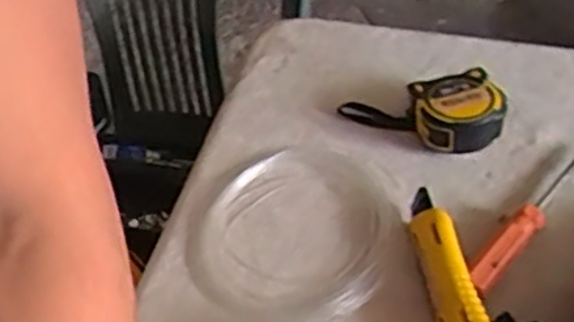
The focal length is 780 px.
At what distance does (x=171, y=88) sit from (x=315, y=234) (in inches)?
24.66

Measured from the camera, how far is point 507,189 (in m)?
0.602

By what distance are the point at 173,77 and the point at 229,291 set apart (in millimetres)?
642

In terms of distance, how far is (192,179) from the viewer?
0.614m

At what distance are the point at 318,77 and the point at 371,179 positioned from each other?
0.129m

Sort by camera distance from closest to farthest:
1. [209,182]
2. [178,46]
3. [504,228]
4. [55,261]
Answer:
[55,261]
[504,228]
[209,182]
[178,46]

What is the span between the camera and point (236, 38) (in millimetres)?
2040

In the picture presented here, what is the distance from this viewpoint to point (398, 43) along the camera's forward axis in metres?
0.740

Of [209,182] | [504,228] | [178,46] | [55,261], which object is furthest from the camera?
[178,46]

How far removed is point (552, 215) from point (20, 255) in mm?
419

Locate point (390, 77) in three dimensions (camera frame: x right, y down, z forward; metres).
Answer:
(0.092, -0.074, 0.698)

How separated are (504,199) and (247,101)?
242 millimetres

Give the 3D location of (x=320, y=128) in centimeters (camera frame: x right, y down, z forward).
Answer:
(2.9, -2.7, 66.7)

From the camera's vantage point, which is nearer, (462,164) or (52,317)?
(52,317)

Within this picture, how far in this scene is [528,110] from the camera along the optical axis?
2.166 feet

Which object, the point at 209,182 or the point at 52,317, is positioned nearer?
the point at 52,317

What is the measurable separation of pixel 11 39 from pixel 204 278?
0.349m

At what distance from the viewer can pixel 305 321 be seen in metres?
0.531

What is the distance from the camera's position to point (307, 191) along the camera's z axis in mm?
614

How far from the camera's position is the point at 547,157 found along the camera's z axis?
2.066 ft

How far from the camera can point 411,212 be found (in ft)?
1.948

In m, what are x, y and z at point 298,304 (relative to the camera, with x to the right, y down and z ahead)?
(0.008, 0.099, 0.541)
